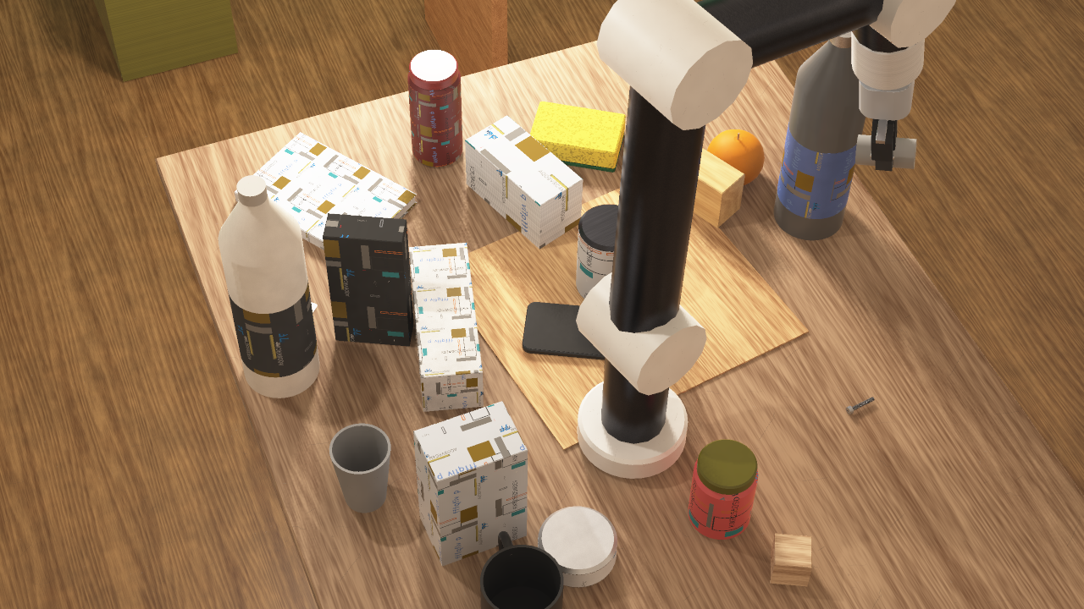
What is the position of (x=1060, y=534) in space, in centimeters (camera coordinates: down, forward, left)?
(25.2, 191.3, -56.7)

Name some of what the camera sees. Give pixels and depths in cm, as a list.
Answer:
- mug (521, 578): 184.5 cm
- cup (362, 465): 192.7 cm

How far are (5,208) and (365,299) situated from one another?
5.482 feet

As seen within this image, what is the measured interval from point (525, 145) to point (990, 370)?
0.621 metres

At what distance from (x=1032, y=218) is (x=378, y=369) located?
1838mm

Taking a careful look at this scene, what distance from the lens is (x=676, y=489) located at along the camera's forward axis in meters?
1.943

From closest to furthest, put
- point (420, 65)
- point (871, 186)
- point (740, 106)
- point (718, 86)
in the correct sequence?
point (718, 86)
point (420, 65)
point (740, 106)
point (871, 186)

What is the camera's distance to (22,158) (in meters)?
3.516

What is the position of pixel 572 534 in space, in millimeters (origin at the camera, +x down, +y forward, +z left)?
(246, 1863, -32)

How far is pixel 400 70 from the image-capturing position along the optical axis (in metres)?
3.692

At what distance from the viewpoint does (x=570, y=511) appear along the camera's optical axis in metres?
1.882

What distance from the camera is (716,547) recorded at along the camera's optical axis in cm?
189.6

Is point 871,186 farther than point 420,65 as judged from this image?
Yes

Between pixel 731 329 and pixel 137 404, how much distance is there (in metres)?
1.425

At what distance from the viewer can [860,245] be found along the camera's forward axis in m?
2.175

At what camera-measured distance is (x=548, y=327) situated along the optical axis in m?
2.072

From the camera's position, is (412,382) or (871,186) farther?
(871,186)

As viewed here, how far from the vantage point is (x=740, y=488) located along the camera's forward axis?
182.7cm
